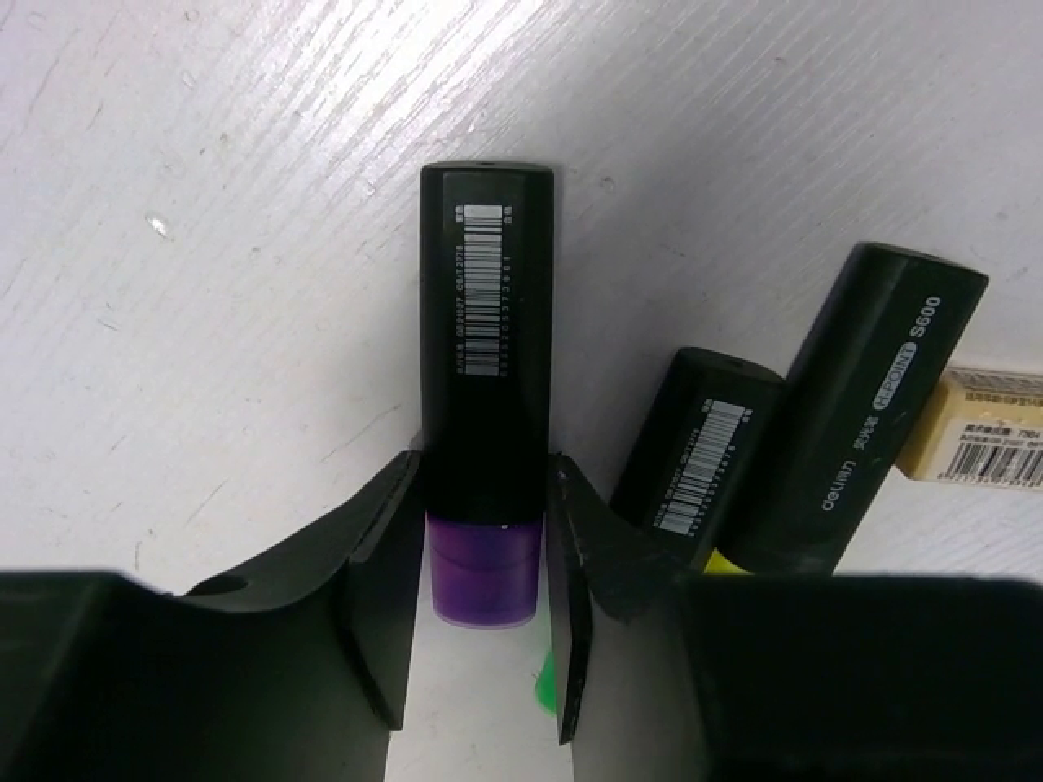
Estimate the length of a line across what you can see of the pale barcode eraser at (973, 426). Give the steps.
Physical size ≈ 2.4 cm
Edge pixels: (968, 484), (978, 371)
Apparent size = √((978 - 968)² + (484 - 371)²) = 113 px
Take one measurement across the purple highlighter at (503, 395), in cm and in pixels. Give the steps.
Physical size ≈ 2.5 cm
Edge pixels: (422, 395), (548, 395)
Apparent size = 548 - 422 = 126 px
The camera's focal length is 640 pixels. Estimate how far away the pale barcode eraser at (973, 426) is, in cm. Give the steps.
Distance from the camera = focal length × physical size / apparent size = 640 × 2.4 / 113 = 13.6 cm
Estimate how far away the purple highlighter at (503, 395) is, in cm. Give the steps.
Distance from the camera = focal length × physical size / apparent size = 640 × 2.5 / 126 = 12.7 cm
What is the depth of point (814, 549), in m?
0.140
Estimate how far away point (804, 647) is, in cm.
3.2
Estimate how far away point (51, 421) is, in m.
0.155
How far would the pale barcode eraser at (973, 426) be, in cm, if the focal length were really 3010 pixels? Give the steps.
Distance from the camera = focal length × physical size / apparent size = 3010 × 2.4 / 113 = 63.9 cm
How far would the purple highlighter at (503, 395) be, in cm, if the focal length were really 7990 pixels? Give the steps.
Distance from the camera = focal length × physical size / apparent size = 7990 × 2.5 / 126 = 158.5 cm
